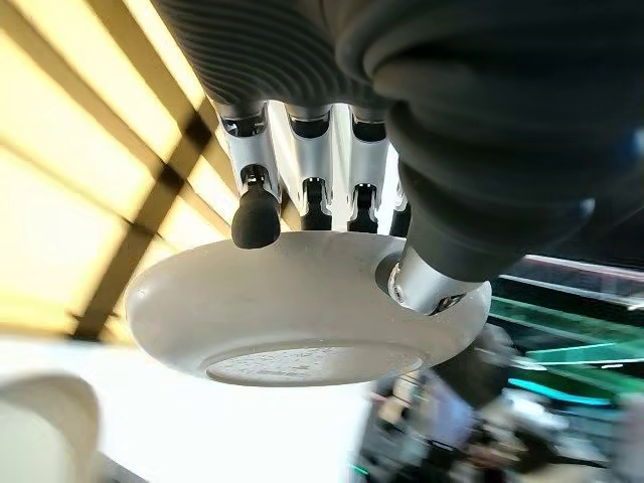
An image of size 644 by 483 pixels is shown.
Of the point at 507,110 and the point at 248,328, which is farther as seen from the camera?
the point at 248,328

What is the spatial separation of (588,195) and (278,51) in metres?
0.076

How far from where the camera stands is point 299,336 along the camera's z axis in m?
0.129

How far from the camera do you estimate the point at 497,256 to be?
7.7cm

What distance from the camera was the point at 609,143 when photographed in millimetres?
54

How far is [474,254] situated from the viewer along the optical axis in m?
0.078

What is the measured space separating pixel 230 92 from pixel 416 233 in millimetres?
73

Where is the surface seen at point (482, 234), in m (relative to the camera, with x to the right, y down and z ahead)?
(0.035, -0.006, 0.072)

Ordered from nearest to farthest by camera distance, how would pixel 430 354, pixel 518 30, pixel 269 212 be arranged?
pixel 518 30 → pixel 269 212 → pixel 430 354

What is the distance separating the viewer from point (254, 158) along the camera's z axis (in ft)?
0.412

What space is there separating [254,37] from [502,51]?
5.7cm

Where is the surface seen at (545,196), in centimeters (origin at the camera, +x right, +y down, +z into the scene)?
(4.1, -1.2, 6.0)

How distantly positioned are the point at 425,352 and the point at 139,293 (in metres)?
0.134

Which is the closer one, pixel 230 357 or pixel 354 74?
pixel 354 74

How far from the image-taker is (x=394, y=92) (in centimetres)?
6.1

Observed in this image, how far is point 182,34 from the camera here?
0.258ft

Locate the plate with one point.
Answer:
[303,322]

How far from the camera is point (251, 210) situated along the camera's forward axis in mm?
111
